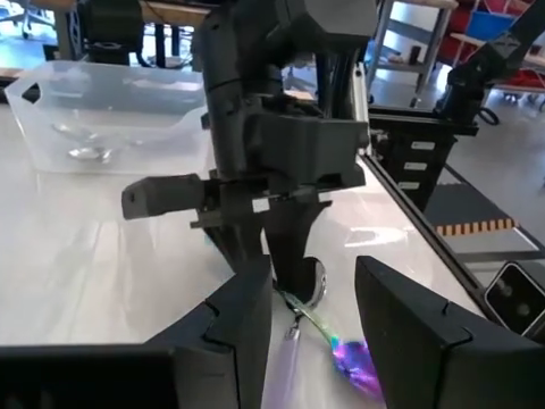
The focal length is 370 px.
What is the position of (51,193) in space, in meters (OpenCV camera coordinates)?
(-0.225, -0.011, 0.377)

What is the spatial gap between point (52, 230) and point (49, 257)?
0.037 meters

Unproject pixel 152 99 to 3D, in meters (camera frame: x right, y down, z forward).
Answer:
(-0.161, -0.141, 0.496)

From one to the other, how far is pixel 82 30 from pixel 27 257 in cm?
34.2

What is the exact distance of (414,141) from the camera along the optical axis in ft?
2.140

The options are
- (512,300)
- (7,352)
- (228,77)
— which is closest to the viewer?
(7,352)

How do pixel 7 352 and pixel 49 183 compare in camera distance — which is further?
pixel 49 183

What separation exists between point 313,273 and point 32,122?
1.020ft

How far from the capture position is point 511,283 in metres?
0.291

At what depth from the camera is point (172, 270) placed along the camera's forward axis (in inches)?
12.21

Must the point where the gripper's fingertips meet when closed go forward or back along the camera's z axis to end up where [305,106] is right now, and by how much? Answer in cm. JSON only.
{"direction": "forward", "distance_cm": 11.6}

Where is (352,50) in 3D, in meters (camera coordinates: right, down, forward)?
(0.044, -0.084, 0.201)

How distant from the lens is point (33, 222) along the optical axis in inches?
13.26

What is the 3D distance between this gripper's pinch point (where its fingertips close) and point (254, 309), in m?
0.039

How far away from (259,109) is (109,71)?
1.116 ft

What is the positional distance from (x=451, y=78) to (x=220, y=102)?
55.5 centimetres

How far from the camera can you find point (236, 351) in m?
0.059

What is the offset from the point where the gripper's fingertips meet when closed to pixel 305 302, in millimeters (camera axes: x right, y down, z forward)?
(14, 58, 183)

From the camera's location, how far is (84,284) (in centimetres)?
28.4

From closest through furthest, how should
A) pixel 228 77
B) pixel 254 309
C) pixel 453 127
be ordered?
pixel 254 309 → pixel 228 77 → pixel 453 127

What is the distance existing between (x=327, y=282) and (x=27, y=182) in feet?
1.068

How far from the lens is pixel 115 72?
469 mm

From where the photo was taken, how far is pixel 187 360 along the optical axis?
38 mm

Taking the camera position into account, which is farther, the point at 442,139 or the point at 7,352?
the point at 442,139

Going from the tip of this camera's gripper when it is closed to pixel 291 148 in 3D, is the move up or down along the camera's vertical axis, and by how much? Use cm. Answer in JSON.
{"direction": "up", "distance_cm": 4.9}

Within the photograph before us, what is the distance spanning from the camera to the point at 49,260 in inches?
11.80

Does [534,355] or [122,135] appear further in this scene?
[122,135]
